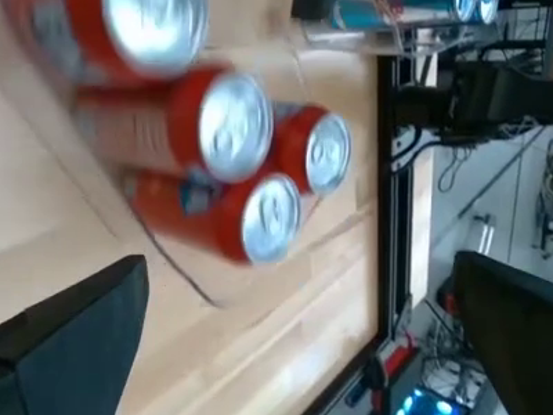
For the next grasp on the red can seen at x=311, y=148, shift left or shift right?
right
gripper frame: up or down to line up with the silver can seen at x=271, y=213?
down
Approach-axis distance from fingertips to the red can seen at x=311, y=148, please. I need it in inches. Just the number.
7.4
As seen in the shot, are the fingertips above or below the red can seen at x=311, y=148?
below
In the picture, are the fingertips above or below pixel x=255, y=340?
above
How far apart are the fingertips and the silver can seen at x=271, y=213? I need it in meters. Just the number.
0.163
